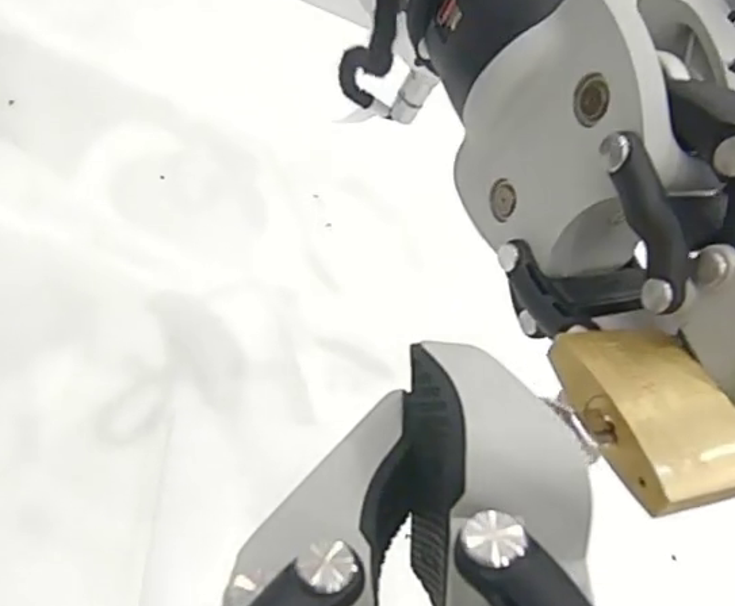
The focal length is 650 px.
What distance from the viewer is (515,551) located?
0.262 ft

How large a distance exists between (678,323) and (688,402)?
2.3 centimetres

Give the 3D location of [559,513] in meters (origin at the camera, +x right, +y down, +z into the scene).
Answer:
(0.029, 0.031, 0.090)

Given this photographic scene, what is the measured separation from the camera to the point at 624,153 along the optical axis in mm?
159

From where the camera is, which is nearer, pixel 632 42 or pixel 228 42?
pixel 632 42

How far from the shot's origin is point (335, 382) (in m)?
0.358

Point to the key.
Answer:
(582, 433)

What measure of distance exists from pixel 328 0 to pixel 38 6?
169.0cm

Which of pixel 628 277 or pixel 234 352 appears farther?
pixel 234 352

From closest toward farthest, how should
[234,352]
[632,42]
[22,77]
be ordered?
[632,42] → [234,352] → [22,77]

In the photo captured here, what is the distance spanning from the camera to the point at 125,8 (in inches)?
18.22

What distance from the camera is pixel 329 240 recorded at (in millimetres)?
418

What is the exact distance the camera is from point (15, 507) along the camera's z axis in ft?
0.848

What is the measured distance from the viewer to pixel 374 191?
1.514 ft

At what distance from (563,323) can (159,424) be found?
0.204 meters

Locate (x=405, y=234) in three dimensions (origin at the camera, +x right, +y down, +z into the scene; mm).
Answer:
(29, -45, 450)

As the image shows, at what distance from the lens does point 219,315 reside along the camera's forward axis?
35.3cm

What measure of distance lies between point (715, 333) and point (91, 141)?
13.80 inches
